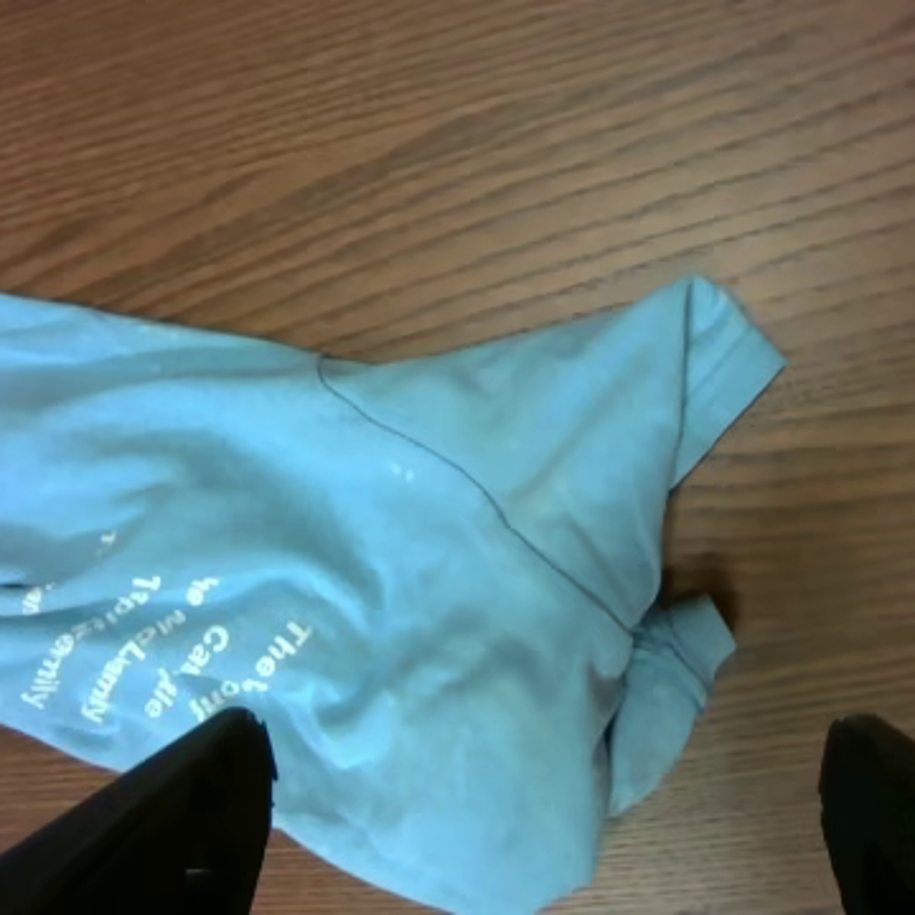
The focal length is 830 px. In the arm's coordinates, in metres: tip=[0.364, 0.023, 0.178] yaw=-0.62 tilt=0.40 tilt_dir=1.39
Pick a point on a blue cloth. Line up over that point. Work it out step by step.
Blue cloth: pixel (113, 524)
Where the gripper would land: (638, 530)
Error right in the image: about -0.178 m
Error up in the image: about -0.003 m
Image right, in the arm's axes = (cos(yaw), sin(yaw)) = (cos(-0.62), sin(-0.62)) = (0.814, -0.581)
Image up, in the arm's axes = (-sin(yaw), cos(yaw)) = (0.581, 0.814)
Move = error right * image right + error up * image up = -0.178 * (0.814, -0.581) + (-0.003) * (0.581, 0.814) = (-0.147, 0.101) m
Goal = tip + move = (0.364, 0.023) + (-0.147, 0.101) = (0.217, 0.124) m
Distance to move = sqrt((-0.147)^2 + 0.101^2) = 0.178 m
Lined up before the move (within 0.02 m)? 0.178 >= 0.02, so no
